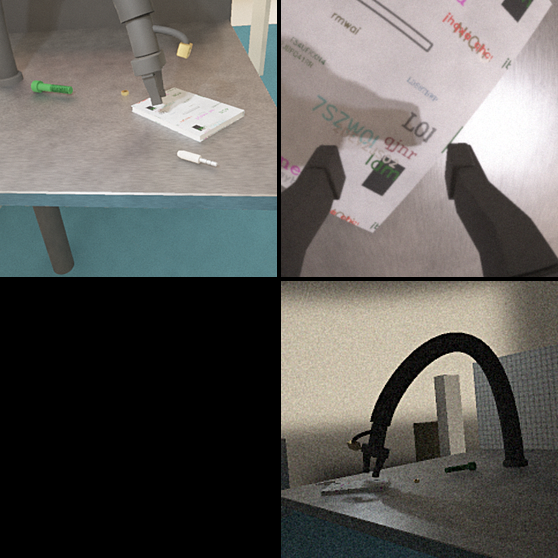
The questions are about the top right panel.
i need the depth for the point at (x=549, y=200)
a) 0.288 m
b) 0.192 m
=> b
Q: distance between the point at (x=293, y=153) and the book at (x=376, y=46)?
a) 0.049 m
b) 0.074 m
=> b
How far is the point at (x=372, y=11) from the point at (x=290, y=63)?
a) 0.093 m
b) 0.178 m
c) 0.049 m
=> c
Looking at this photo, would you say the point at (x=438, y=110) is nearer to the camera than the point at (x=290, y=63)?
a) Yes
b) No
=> b
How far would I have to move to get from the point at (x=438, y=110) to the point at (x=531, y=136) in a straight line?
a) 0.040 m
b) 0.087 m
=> b
